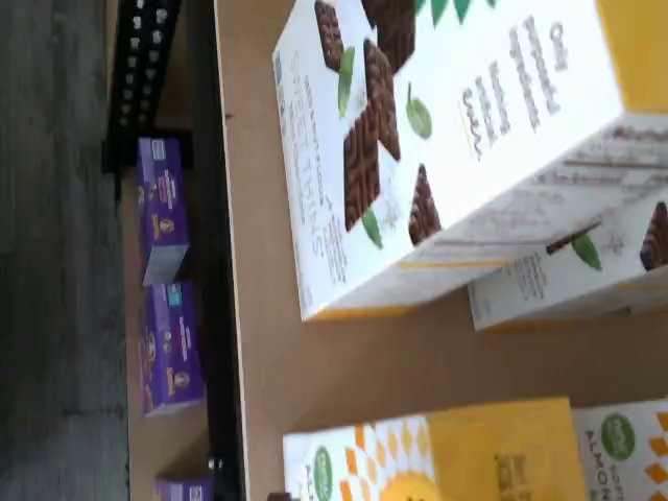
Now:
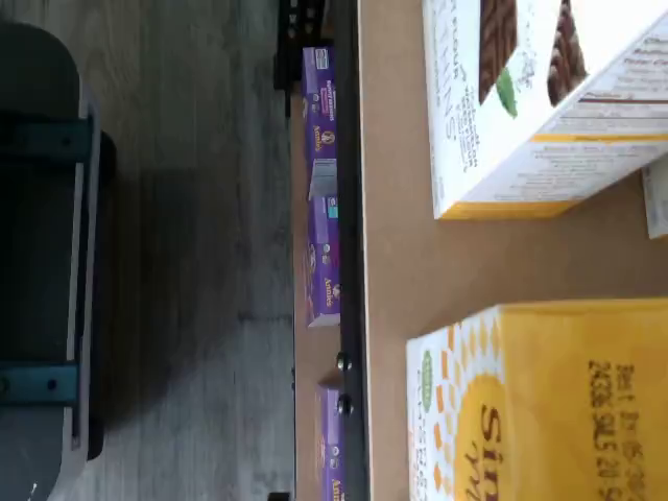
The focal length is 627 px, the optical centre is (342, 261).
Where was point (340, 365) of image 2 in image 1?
[211, 466]
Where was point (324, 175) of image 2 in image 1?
[162, 262]
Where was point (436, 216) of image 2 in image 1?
[304, 319]
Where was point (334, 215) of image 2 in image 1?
[175, 302]
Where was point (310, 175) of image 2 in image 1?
[146, 260]
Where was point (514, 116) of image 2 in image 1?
[379, 247]
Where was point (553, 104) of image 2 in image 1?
[414, 245]
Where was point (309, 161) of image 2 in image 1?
[145, 247]
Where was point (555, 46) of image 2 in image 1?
[414, 202]
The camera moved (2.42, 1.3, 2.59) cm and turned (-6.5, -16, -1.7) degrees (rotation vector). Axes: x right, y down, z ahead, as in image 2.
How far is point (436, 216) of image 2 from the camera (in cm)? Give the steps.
Same point in image 1: (304, 319)
Lens distortion: small
With the camera's turn undone = (304, 319) rotated by (6.5, 16, 1.7) degrees = (481, 249)
Disparity in x = 481 - 436 = 45 px
Pixels from centre = 481 - 342 = 139 px
Depth = (focal length * move right - pixels from centre * move ahead) / disparity = (627 * 2.42 - 139 * 2.59) / 45 = (1517.34 - 360.01) / 45 = 1157.33 / 45 = 25.7 cm
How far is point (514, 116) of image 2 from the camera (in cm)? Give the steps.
Same point in image 1: (379, 247)
Lens distortion: small
With the camera's turn undone = (379, 247) rotated by (6.5, 16, 1.7) degrees = (565, 176)
Disparity in y = 176 - 116 = 60 px
Pixels from centre = 176 - 261 = -85 px
Depth = (focal length * move down - pixels from centre * move ahead) / disparity = (627 * 1.3 - (-85) * 2.59) / 60 = (815.1 - (-220.15)) / 60 = 1035.25 / 60 = 17.3 cm
